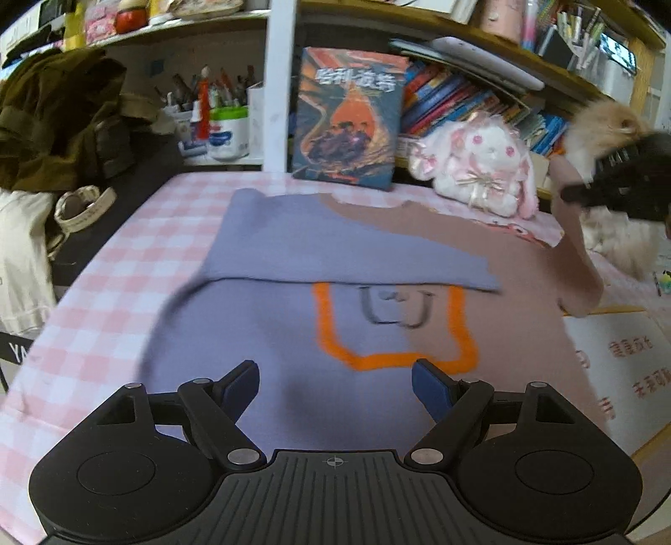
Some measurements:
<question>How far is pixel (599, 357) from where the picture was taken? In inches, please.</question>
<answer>10.0 in</answer>
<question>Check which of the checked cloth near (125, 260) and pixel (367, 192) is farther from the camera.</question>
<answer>pixel (367, 192)</answer>
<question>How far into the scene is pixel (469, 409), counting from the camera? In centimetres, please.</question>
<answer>7.9 cm</answer>
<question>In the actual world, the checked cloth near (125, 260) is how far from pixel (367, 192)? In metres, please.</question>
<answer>0.368 m</answer>
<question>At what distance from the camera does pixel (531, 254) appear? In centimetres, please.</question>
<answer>38.0 cm</answer>
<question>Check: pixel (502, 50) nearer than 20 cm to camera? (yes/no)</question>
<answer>no</answer>
